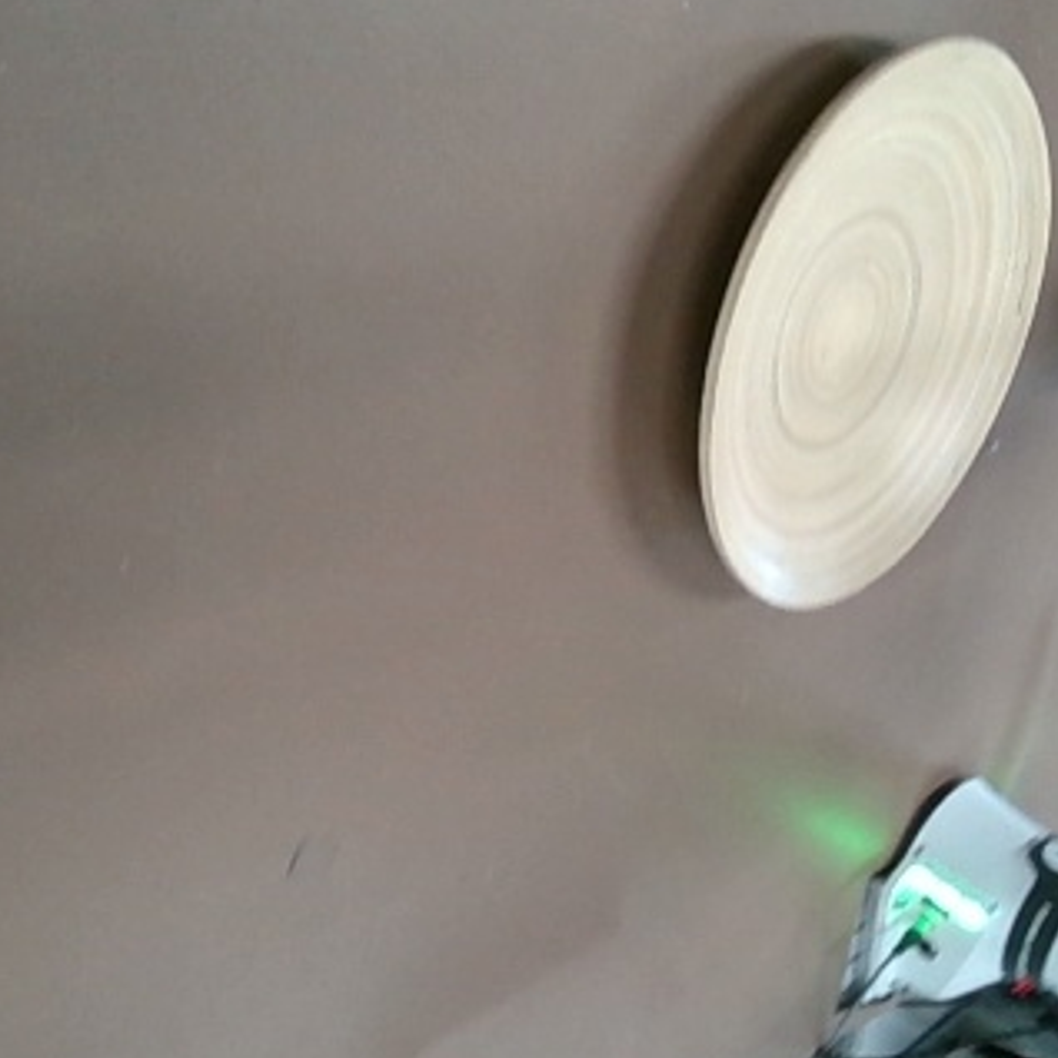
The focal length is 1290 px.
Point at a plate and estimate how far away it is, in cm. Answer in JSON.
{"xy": [873, 324], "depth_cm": 71.8}
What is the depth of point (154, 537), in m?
0.459
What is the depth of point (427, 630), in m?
0.582
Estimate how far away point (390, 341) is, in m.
0.499
